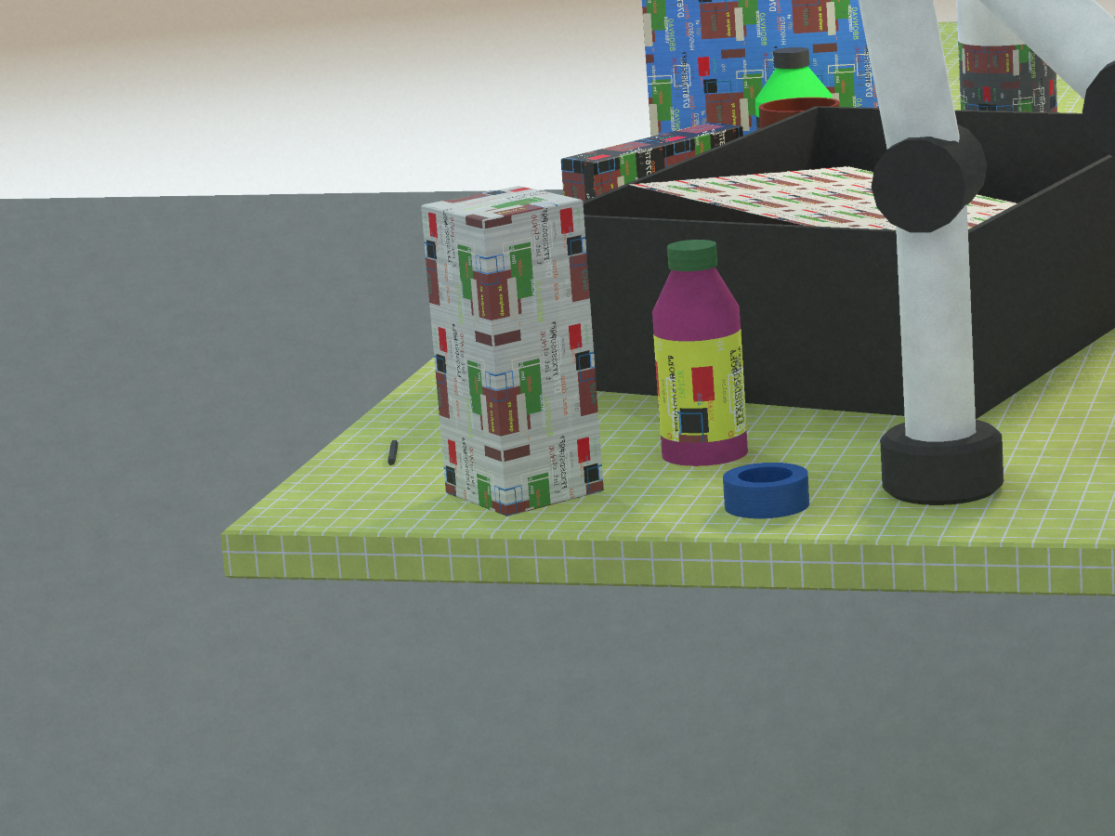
From the camera's viewpoint, the farther of the spot at pixel 675,114 and the box at pixel 513,348 is the spot at pixel 675,114.
The distance from the camera to the spot at pixel 619,637 comes out to 4.08 m.
As far as I can tell, the bottle at pixel 699,360 is 1.89 m from the camera.
The segment joining the spot at pixel 534,305 and the box at pixel 513,348 has a length of 0.03 m.
Depth-wise, of the spot at pixel 620,806 and the spot at pixel 806,386, the nearer is the spot at pixel 806,386.
Taking depth into account, the bottle at pixel 699,360 and the spot at pixel 620,806 are 1.70 m apart.
In camera coordinates, the spot at pixel 534,305 has a depth of 1.82 m.
